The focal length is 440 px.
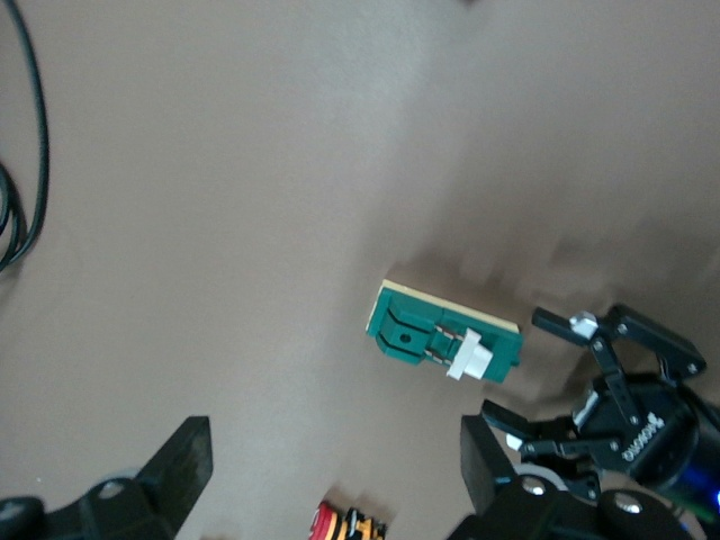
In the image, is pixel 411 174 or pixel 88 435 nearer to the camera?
pixel 411 174

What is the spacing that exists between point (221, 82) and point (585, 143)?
276mm

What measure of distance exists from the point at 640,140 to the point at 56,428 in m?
0.622

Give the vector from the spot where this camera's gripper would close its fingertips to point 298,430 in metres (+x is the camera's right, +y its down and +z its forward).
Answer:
(-0.053, 0.097, 0.267)

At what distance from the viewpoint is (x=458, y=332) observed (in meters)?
0.338

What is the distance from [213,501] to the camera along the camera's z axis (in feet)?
1.572

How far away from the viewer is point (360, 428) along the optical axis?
0.419m

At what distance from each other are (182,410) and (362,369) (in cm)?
19.7

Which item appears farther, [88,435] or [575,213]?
[88,435]

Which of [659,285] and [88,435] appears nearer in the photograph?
[659,285]

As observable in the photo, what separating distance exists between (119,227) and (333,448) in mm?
289

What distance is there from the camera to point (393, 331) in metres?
0.329

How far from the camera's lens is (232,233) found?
0.372 meters

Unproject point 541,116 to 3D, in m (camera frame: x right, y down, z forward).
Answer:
(0.128, -0.111, 0.310)

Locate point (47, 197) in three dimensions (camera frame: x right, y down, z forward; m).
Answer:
(-0.282, -0.066, 0.386)

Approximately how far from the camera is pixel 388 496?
1.448 feet

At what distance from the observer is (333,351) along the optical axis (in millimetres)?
395

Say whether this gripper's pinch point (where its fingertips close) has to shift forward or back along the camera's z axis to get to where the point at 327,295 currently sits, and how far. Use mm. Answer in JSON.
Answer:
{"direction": "forward", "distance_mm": 214}

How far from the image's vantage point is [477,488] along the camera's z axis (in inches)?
4.97

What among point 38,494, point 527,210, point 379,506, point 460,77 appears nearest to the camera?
point 460,77

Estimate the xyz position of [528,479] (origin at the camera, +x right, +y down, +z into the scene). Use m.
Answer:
(0.041, 0.052, 0.107)

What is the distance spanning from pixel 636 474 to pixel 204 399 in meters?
0.369

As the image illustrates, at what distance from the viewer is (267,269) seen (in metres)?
0.378

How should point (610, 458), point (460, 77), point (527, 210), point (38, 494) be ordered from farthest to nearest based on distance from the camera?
point (38, 494) → point (527, 210) → point (460, 77) → point (610, 458)

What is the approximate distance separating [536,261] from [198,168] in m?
0.283

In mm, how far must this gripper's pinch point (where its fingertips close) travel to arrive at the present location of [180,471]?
57

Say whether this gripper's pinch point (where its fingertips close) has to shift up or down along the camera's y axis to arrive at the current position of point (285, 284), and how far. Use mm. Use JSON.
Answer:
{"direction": "up", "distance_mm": 49}
